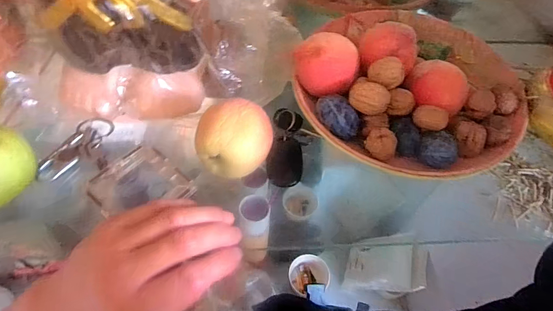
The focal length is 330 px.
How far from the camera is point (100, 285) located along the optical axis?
0.743ft

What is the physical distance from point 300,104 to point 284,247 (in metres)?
0.806

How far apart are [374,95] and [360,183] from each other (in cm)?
72.2

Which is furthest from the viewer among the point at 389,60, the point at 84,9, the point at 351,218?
the point at 351,218

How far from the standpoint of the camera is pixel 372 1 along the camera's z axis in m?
0.467

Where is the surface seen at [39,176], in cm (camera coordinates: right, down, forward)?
(-22.1, 2.0, 31.1)

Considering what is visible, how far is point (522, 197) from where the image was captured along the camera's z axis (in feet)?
1.096

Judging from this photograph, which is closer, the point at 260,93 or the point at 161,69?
the point at 161,69

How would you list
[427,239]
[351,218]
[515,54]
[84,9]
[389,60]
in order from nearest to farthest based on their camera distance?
[84,9] < [389,60] < [515,54] < [427,239] < [351,218]

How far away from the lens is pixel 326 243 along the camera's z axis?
104.6 centimetres

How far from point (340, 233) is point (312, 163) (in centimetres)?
23.4

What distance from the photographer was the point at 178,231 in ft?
0.747

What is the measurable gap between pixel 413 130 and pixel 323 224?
29.95 inches

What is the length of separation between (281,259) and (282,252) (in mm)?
22

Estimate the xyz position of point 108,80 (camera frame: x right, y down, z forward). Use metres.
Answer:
(-0.175, -0.078, 0.347)

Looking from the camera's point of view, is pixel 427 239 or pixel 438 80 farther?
pixel 427 239

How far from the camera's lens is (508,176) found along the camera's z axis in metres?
0.349

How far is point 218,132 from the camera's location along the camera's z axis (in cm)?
28.4

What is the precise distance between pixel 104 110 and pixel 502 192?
420mm

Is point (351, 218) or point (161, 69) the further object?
point (351, 218)

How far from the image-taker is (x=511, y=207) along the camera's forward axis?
0.330m

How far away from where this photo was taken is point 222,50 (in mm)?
347

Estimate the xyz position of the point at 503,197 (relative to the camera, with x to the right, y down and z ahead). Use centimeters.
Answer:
(22.9, 4.3, 33.6)
